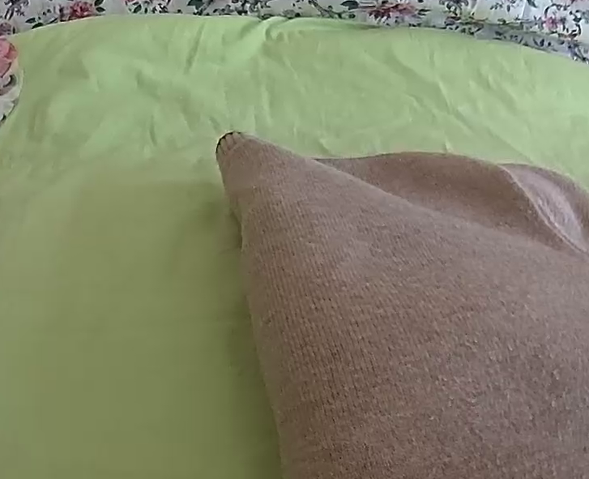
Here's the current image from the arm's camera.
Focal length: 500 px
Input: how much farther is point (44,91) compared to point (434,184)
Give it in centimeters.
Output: 15.3 centimeters
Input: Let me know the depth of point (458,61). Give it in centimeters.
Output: 48.7 centimeters
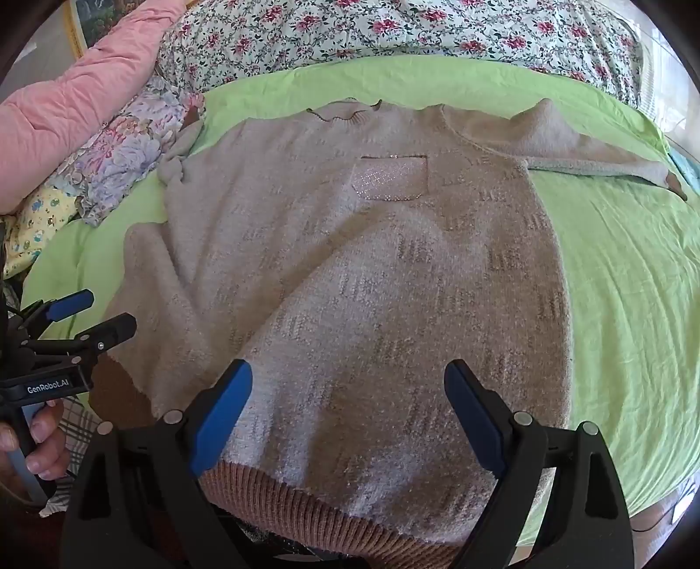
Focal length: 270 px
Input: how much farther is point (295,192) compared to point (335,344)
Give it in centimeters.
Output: 10.4 centimeters
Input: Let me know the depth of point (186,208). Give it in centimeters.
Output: 27.5 centimeters
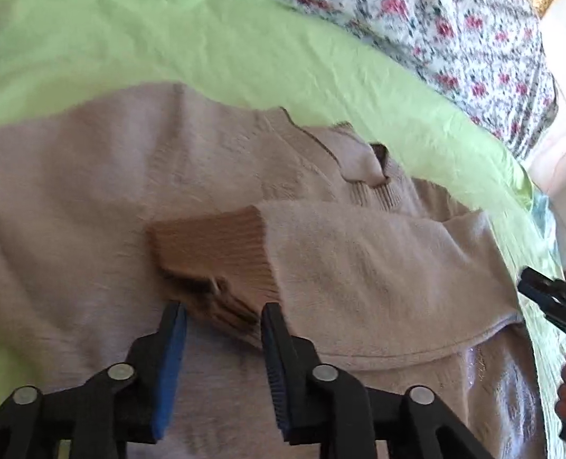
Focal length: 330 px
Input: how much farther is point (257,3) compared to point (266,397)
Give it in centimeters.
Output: 17.9 centimeters
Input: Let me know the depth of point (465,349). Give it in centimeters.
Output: 25.4 centimeters
